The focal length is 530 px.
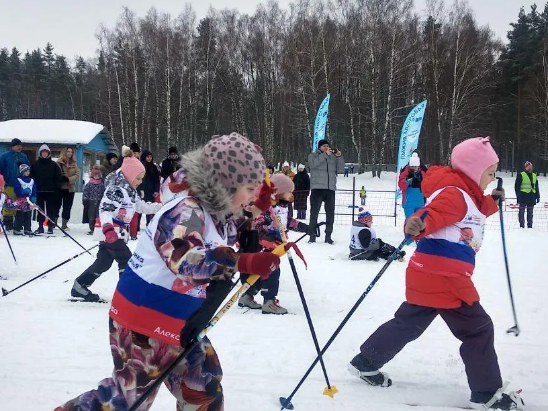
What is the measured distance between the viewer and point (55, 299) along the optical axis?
5.56 m

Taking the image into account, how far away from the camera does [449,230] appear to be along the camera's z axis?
10.8ft

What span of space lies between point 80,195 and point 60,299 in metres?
8.09

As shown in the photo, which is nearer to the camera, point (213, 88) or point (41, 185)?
point (41, 185)

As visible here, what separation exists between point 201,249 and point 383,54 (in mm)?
27077

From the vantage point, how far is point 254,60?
100 feet

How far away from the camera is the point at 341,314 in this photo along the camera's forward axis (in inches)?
209

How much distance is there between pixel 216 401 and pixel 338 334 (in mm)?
2664

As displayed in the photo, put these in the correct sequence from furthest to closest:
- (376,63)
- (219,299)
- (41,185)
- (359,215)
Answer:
1. (376,63)
2. (41,185)
3. (359,215)
4. (219,299)

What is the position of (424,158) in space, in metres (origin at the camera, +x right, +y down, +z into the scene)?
(10.72, -3.35, 37.83)

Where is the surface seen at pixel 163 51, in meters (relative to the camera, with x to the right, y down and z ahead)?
(-5.93, -8.28, 28.08)

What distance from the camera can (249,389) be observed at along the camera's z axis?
11.1ft

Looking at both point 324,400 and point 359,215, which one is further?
point 359,215

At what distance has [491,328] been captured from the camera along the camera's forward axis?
127 inches

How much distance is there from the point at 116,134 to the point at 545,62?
26379 millimetres

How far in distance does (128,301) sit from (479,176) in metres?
2.31

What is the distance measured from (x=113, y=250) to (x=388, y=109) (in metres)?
23.9

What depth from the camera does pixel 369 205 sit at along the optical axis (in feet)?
61.1

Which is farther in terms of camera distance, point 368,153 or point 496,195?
point 368,153

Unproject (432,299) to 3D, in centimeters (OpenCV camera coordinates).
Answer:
(98, 58, 331)

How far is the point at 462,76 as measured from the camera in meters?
28.0

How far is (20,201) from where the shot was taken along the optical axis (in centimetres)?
834

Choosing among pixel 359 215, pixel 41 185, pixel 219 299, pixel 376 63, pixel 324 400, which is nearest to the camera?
pixel 219 299
